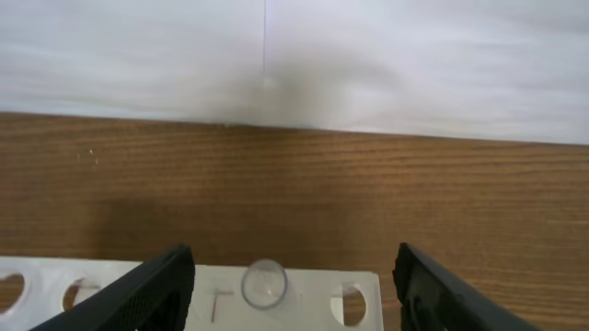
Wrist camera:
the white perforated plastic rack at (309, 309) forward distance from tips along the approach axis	1.7 centimeters
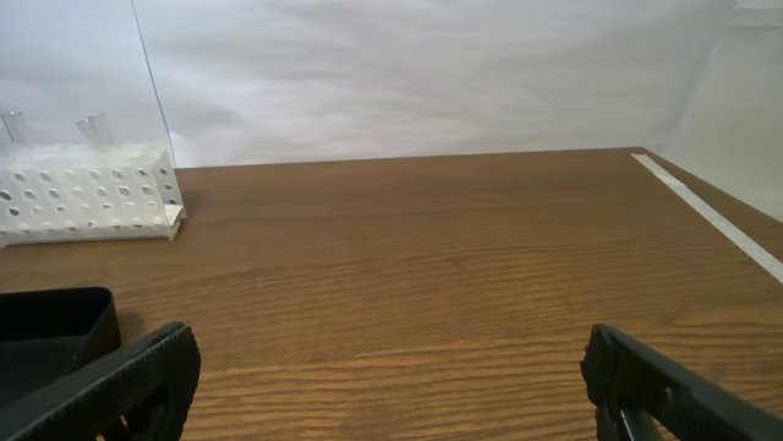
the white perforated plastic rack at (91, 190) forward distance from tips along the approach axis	29.7 centimeters
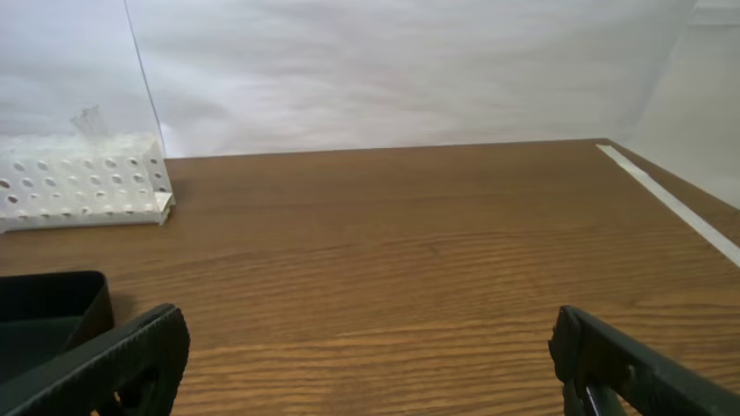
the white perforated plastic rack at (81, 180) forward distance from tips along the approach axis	29.6 centimeters
